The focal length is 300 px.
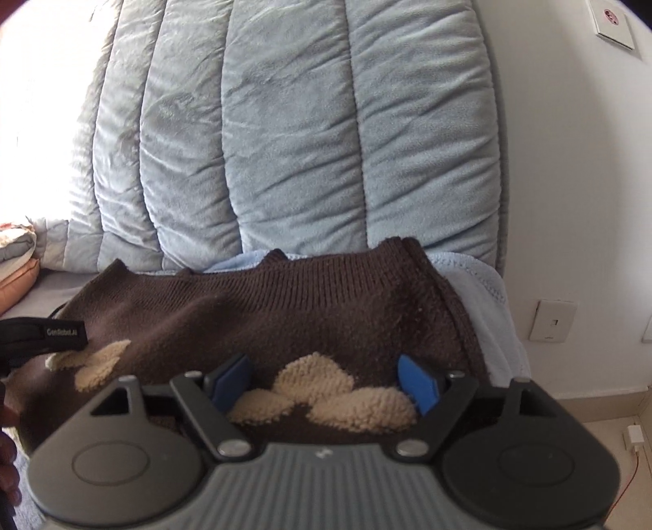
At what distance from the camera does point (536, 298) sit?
1.390ft

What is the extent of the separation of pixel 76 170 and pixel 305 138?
1.450 feet

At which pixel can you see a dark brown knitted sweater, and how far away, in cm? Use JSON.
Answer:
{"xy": [285, 322], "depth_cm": 18.4}

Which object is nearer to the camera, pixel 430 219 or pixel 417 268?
pixel 417 268

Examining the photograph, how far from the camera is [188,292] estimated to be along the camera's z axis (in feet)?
0.806

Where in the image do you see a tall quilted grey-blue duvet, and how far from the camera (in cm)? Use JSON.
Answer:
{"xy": [293, 135], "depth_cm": 24.8}

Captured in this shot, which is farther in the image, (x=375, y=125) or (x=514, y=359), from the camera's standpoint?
(x=375, y=125)

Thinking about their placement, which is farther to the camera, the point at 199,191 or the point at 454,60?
the point at 199,191

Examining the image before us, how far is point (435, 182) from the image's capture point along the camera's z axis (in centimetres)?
23.1

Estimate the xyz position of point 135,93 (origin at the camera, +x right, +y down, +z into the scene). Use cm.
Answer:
(-25.8, -26.4, 29.3)

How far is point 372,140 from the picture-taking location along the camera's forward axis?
0.763 ft

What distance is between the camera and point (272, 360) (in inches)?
6.05

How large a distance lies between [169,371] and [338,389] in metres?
0.086

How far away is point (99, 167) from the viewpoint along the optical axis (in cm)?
34.4

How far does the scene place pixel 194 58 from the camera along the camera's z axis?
0.254 meters

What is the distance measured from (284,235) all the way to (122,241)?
27.1 cm

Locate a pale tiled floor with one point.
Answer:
(621, 457)

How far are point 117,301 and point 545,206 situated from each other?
0.569 metres

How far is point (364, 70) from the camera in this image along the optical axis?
0.210m

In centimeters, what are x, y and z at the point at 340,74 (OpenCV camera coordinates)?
(1.4, -18.3, 21.6)
